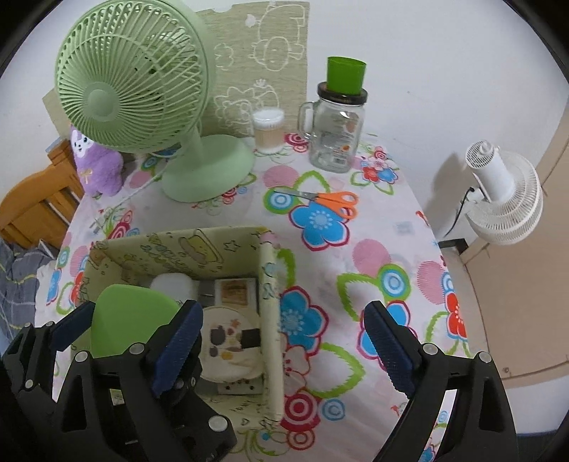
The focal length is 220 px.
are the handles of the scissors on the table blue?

no, the scissors have orange handles.

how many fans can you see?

there are two fans.

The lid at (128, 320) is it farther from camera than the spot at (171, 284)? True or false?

False.

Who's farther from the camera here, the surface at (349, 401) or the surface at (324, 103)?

The surface at (324, 103) lies farther out.

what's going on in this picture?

black robot grippers are over a table with a flowery cloth, one holding a round green object over an open box of items, with a fan, a jar and scissors nearby.

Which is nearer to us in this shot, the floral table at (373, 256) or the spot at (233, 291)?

Should be the spot at (233, 291).

